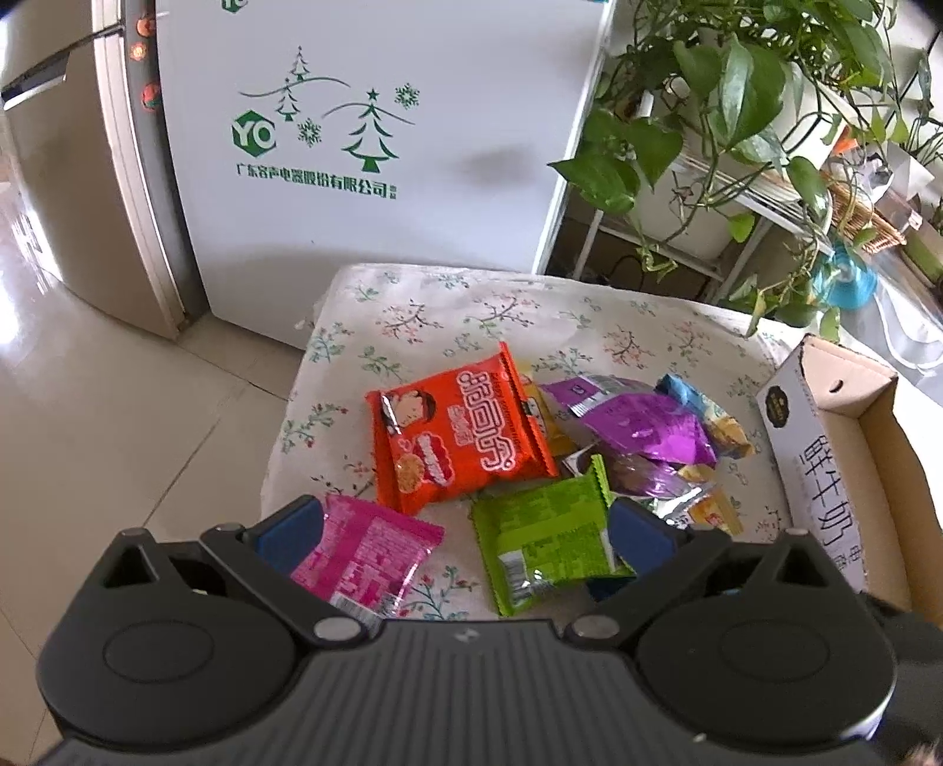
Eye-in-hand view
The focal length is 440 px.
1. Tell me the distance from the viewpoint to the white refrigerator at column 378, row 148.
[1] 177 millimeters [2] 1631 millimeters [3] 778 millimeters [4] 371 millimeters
4
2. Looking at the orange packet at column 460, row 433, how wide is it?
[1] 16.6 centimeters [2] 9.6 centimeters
2
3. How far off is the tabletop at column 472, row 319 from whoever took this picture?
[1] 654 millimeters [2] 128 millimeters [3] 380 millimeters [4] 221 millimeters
3
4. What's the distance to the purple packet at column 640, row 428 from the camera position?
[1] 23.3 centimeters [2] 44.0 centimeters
1
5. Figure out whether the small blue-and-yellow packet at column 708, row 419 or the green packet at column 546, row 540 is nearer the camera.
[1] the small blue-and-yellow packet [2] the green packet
2
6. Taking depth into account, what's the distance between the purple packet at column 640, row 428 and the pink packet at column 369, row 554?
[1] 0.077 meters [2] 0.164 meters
2
